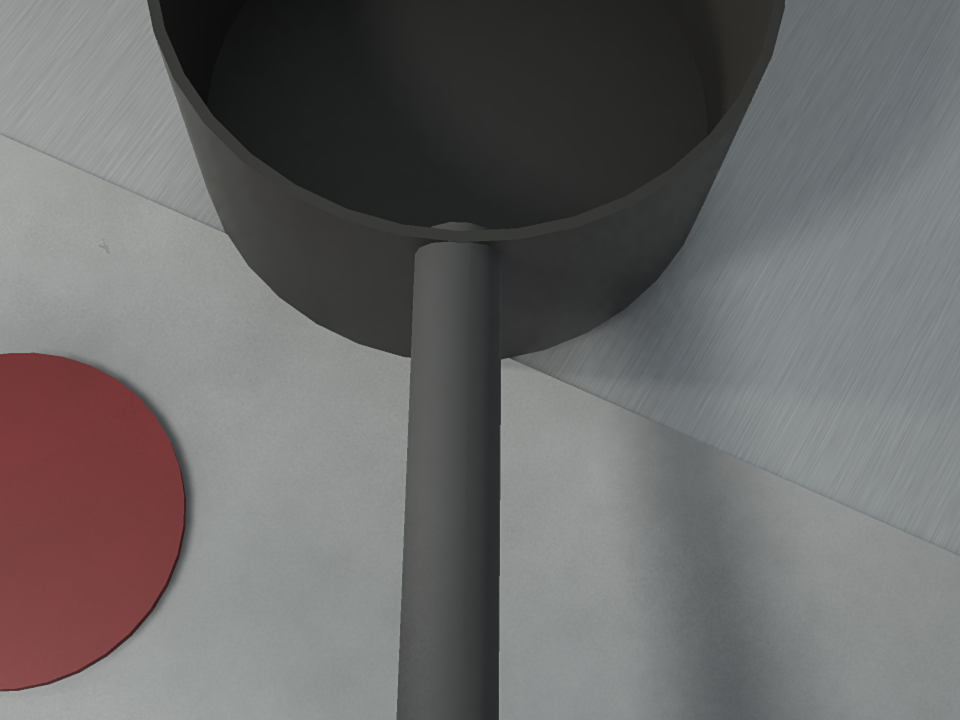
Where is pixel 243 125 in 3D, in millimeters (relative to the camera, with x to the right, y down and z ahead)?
(-74, -74, 505)

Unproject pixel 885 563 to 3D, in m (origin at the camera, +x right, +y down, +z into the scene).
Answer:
(0.119, 0.059, 0.470)

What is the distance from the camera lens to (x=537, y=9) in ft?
1.718

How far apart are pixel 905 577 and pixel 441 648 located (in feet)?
0.600

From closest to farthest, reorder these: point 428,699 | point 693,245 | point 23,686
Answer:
1. point 428,699
2. point 23,686
3. point 693,245

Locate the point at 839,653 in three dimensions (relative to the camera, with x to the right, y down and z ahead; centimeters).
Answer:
(10.3, 8.4, 46.0)

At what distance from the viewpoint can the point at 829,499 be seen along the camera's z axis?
1.560 feet

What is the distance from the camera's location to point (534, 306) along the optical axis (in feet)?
1.467

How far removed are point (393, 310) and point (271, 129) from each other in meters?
0.091

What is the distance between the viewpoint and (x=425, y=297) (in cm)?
39.1

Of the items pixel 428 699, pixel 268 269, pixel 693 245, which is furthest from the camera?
pixel 693 245

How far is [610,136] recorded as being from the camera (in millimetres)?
509

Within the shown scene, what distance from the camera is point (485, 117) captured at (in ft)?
1.672

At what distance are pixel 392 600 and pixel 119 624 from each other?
3.03 inches

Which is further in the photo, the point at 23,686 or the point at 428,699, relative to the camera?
the point at 23,686

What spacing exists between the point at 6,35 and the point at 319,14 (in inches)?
3.99

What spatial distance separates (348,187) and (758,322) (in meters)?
0.134

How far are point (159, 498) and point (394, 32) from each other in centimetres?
16.9

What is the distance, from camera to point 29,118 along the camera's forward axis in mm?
509

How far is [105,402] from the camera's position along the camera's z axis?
18.61 inches

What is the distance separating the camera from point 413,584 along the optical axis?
0.354 m

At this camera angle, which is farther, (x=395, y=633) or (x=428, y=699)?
(x=395, y=633)
